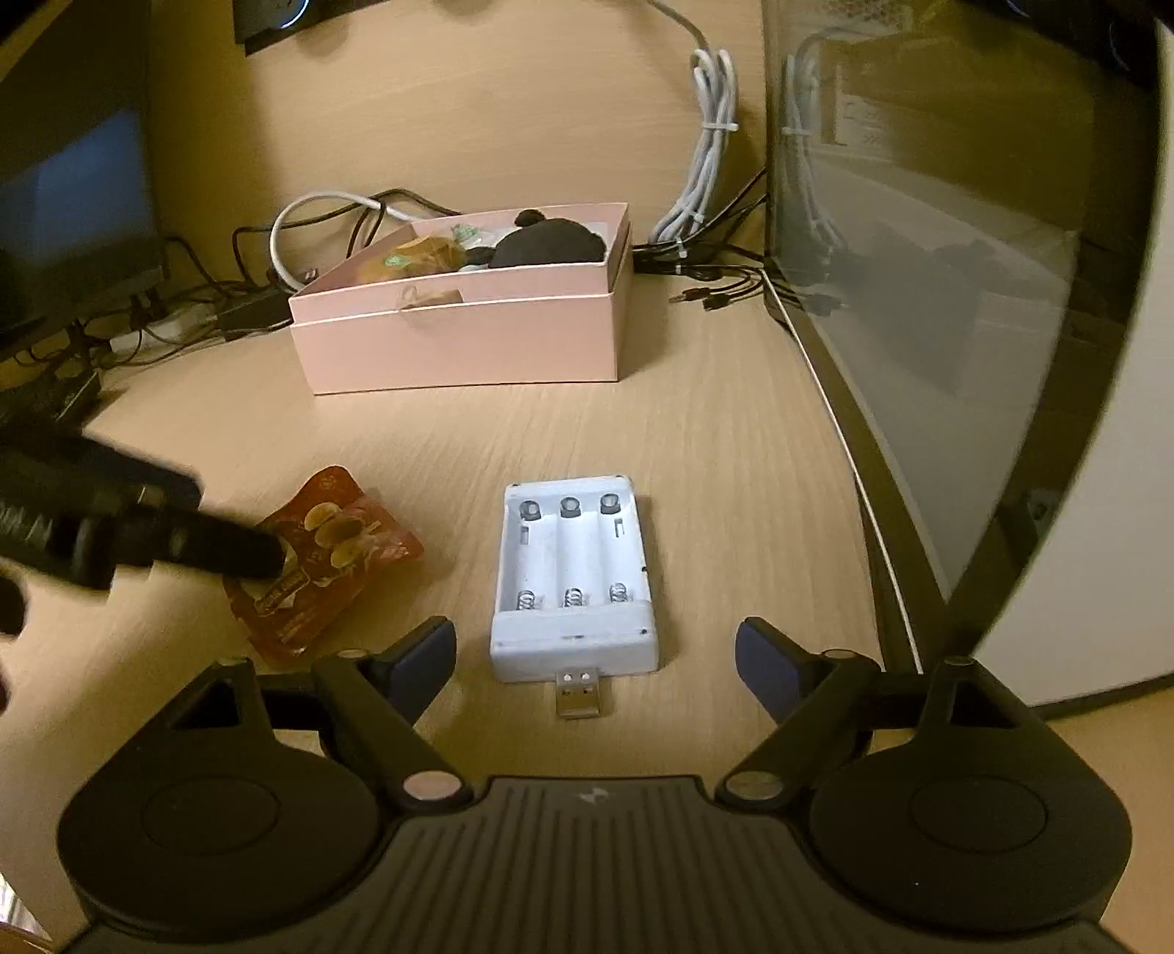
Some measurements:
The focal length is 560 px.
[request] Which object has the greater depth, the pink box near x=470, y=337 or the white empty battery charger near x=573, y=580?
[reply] The pink box.
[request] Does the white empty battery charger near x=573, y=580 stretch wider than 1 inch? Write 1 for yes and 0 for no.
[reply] 1
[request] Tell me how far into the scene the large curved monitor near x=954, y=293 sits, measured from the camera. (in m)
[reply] Its depth is about 0.112 metres.
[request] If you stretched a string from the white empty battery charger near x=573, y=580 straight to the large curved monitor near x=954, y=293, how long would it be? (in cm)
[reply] About 14.3 centimetres apart.
